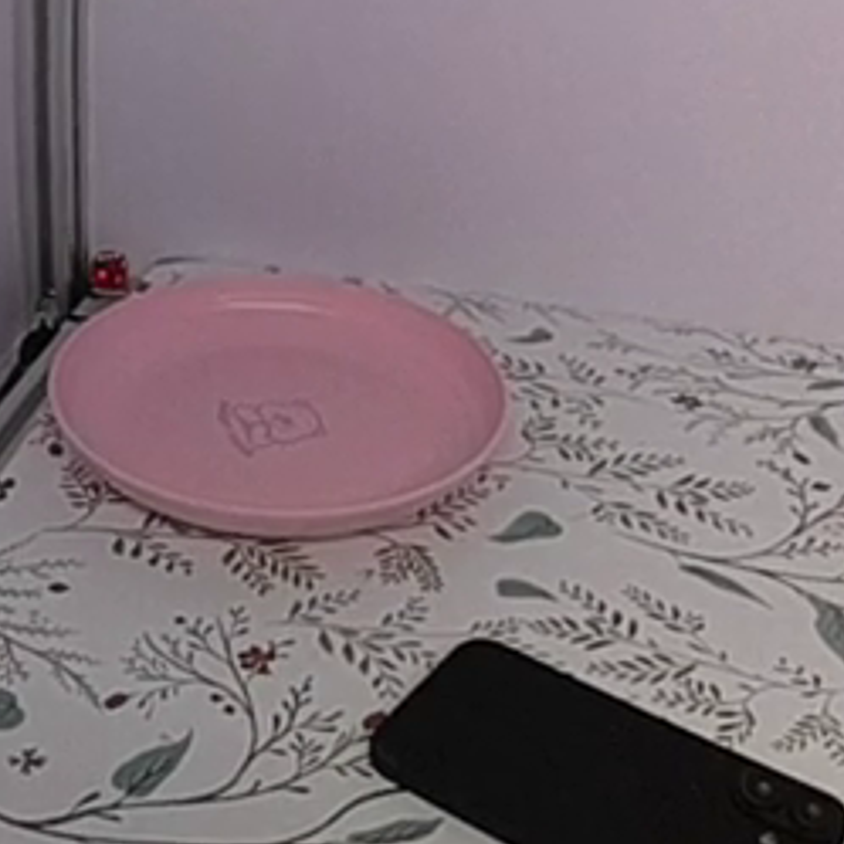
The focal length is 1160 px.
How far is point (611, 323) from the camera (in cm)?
62.9
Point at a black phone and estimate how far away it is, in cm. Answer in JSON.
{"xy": [699, 835], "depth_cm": 31.8}
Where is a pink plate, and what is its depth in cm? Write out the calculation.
Pixel: (255, 408)
Opposite edges: (55, 408), (503, 408)
Apparent span = 503 − 55 = 448 px
True span ≈ 19.3 cm
Distance = focal length × true span ÷ apparent span = 1160 × 19.3 ÷ 448 = 50.0 cm
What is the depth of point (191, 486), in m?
0.461
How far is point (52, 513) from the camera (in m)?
0.444
